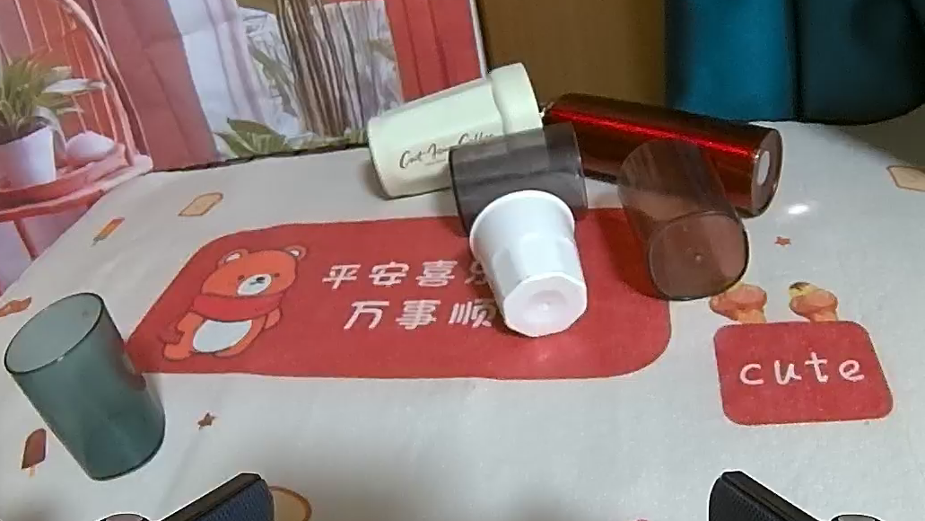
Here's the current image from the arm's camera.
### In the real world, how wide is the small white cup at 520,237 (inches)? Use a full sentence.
To grasp the small white cup at 520,237, the gripper must open about 2.1 in.

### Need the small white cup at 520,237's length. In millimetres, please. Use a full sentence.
Physically, the small white cup at 520,237 is about 86 mm in length.

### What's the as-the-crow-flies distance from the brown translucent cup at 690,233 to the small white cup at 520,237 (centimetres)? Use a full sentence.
Taking depth into account, the brown translucent cup at 690,233 and the small white cup at 520,237 are 9.5 cm apart.

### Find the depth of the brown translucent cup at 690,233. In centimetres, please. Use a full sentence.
The estimated depth of the brown translucent cup at 690,233 from the camera is 36.0 cm.

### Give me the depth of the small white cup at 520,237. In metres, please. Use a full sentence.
The small white cup at 520,237 has a depth from the camera of 0.370 m.

